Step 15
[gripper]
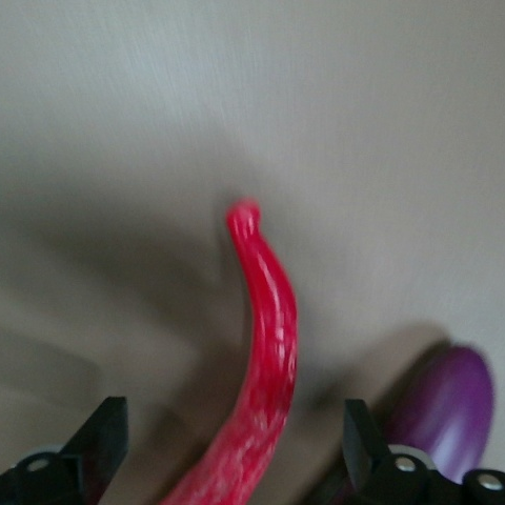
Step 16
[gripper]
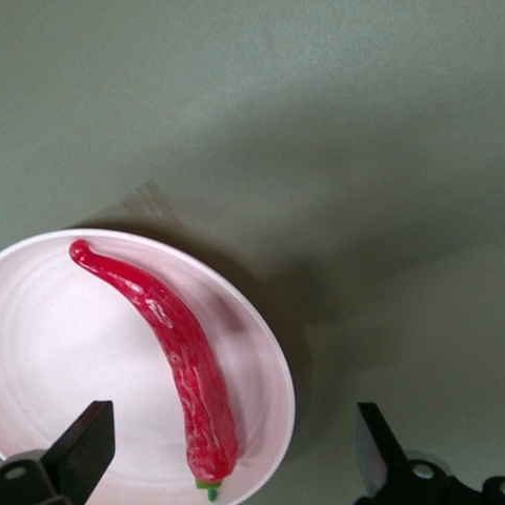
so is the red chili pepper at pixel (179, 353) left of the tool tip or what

yes

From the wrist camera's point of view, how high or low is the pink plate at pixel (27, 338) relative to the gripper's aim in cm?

up by 0.7 cm

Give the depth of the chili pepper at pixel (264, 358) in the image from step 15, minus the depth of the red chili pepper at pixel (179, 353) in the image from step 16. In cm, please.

-5.9 cm

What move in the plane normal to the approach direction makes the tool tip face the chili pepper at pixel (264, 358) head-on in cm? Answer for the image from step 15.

right by 1.1 cm, then up by 2.6 cm

